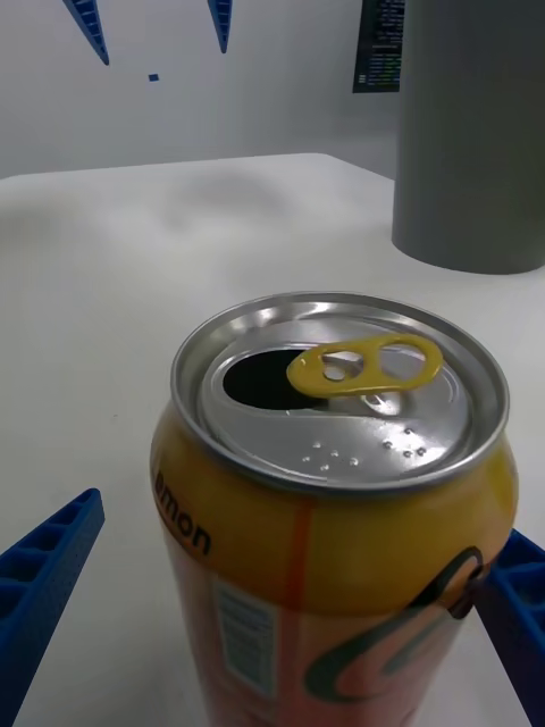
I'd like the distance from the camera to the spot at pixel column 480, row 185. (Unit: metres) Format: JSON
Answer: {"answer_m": 0.374}
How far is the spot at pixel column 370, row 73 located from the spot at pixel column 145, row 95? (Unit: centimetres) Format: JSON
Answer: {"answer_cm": 79.0}
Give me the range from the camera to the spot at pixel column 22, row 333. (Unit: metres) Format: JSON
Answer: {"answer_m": 0.317}
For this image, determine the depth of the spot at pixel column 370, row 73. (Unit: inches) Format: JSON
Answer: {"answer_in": 61.5}
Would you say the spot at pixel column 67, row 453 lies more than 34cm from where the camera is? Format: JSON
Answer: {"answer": false}
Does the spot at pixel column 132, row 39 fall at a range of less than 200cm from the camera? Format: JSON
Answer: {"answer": true}
